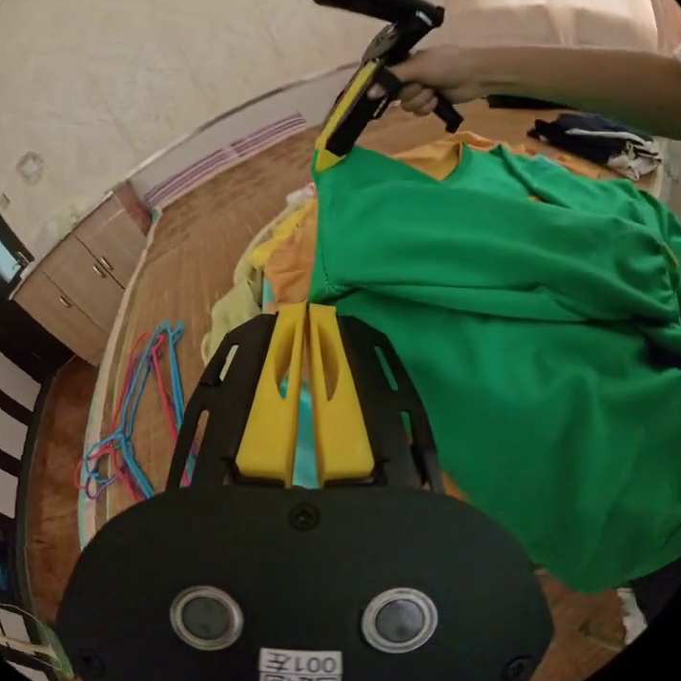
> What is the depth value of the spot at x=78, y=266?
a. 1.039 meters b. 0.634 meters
a
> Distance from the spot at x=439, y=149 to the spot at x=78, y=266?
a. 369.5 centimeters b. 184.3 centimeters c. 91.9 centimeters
b
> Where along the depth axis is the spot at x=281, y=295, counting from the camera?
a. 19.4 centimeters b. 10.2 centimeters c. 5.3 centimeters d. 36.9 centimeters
d
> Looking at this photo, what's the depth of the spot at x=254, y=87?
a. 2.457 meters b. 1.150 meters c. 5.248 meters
b
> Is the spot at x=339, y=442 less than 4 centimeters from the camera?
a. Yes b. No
b
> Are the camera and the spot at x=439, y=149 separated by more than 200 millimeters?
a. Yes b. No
a
